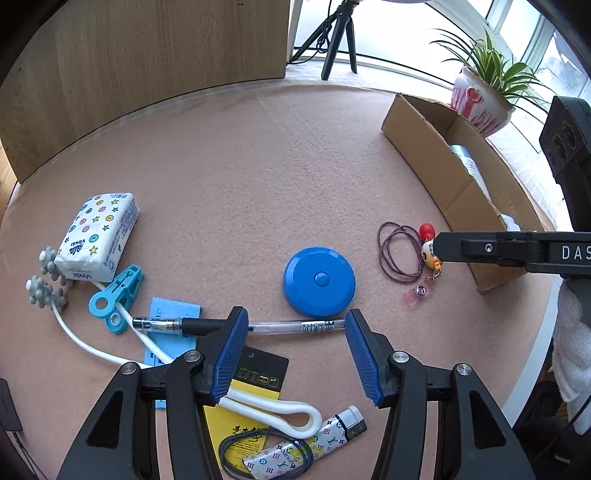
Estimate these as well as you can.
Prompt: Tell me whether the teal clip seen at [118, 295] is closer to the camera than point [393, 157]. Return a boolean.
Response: True

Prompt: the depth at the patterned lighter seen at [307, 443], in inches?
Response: 4.0in.

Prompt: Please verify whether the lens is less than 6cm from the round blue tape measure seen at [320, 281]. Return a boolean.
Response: False

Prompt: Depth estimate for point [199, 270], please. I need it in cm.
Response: 15.2cm.

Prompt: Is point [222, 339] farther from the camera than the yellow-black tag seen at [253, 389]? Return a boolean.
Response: False

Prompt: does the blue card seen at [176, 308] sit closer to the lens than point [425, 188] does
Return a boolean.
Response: True

